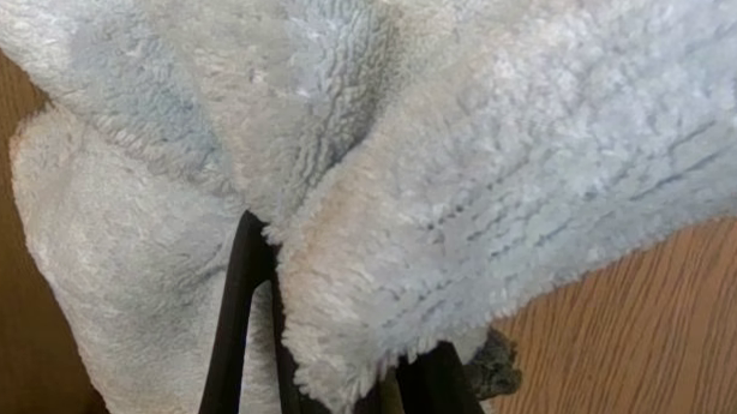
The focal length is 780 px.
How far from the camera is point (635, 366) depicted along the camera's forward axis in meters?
0.47

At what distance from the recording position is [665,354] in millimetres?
473

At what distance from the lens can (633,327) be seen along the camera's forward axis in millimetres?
466

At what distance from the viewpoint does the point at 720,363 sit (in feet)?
1.56

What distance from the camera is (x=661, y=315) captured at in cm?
46.5

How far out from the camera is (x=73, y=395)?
0.51m

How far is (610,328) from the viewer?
1.528ft
